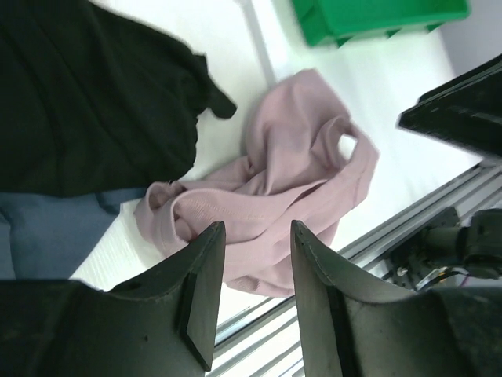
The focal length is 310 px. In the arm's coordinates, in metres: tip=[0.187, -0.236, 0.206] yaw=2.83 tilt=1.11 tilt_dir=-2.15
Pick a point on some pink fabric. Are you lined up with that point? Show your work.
Pink fabric: at (293, 176)
Where the gripper would land, going straight down: (178, 236)
Gap right in the image ≈ 0.121 m
Gap up in the image ≈ 0.067 m
Image right, in the arm's axes = (cos(yaw), sin(yaw)) = (cos(2.83), sin(2.83)) = (-0.952, 0.307)
Image up, in the arm's axes = (-sin(yaw), cos(yaw)) = (-0.307, -0.952)
Move = gap right × image right + gap up × image up = 0.121 × (-0.952, 0.307) + 0.067 × (-0.307, -0.952) = (-0.136, -0.027) m
New position = tip + move = (0.187, -0.236) + (-0.136, -0.027) = (0.051, -0.263) m
Length of the move = √((-0.136)² + (-0.027)²) = 0.139 m
Lined up (within 0.02 m)? 0.139 ≥ 0.02, so no
